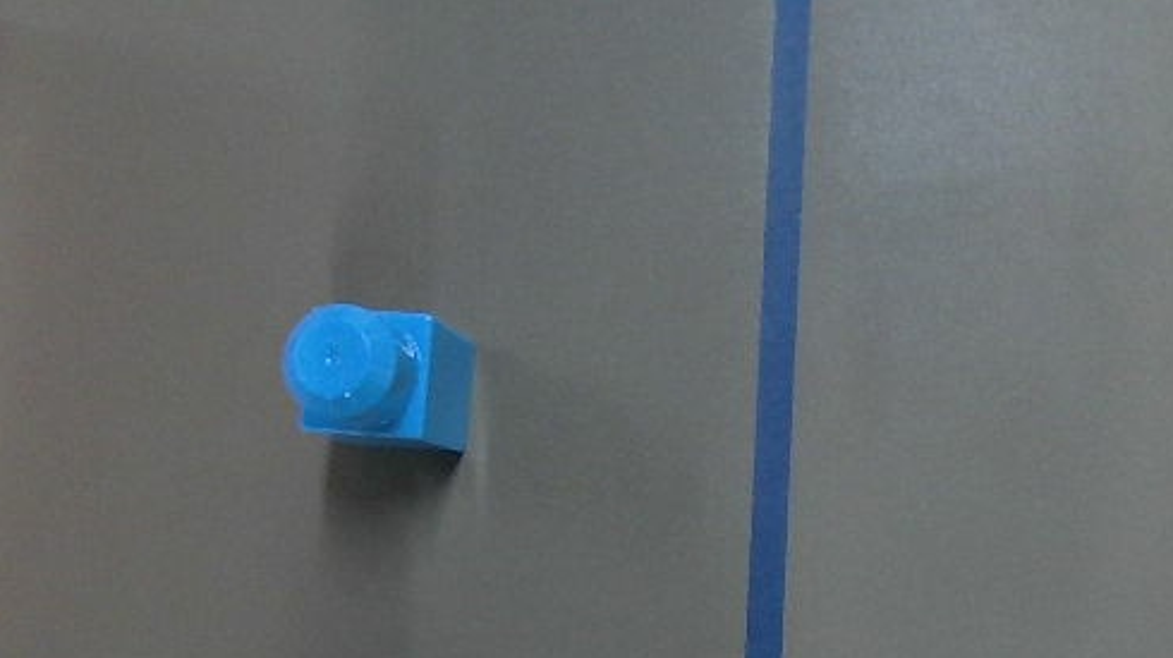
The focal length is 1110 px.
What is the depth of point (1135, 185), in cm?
30.5
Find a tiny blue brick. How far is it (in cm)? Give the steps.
Pixel: (372, 374)
Opposite edges: (372, 443), (384, 312)
Size in pixels = √((384 - 372)² + (443 - 312)²) = 132 px
Actual size ≈ 3.3 cm
Depth = focal length × actual size / size in pixels = 1110 × 3.3 / 132 = 27.8 cm
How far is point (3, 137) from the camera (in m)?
0.324
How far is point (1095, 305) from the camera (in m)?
0.302
